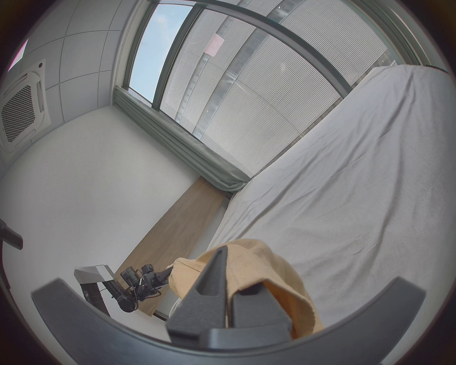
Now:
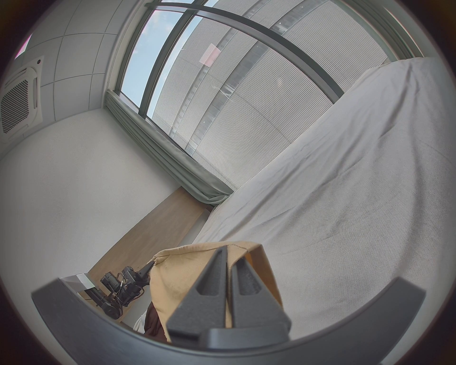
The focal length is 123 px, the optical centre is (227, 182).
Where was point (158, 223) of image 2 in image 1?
[184, 211]
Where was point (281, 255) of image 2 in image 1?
[314, 220]
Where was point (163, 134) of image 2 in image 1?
[180, 126]
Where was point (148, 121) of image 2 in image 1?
[162, 114]
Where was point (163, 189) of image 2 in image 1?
[184, 179]
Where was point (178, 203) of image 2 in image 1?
[200, 192]
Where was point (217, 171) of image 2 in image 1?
[234, 160]
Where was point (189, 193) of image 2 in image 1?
[209, 182]
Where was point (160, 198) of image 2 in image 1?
[182, 188]
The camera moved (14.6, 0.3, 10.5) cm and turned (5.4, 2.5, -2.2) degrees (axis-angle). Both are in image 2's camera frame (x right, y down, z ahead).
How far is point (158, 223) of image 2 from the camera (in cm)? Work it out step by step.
Match in image 1: (184, 211)
Lens distortion: too large to triangulate
Estimated depth: about 100.2 cm
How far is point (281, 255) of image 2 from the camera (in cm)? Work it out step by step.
Match in image 1: (314, 220)
Lens distortion: too large to triangulate
Estimated depth: about 23.7 cm
